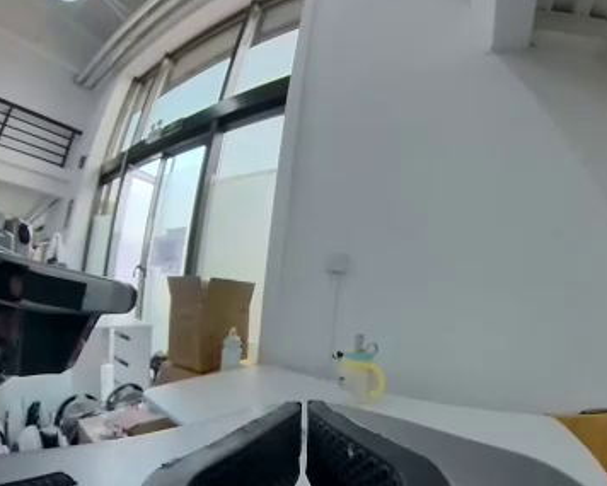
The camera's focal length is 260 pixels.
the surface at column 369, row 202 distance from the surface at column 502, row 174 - 2 ft
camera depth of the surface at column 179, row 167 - 8 ft
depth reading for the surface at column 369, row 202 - 4 ft
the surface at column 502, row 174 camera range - 3 ft
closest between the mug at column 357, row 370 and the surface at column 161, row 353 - the mug at column 357, row 370
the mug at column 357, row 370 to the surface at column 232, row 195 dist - 6 ft
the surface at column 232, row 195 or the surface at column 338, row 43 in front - the surface at column 338, row 43
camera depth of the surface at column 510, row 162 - 3 ft
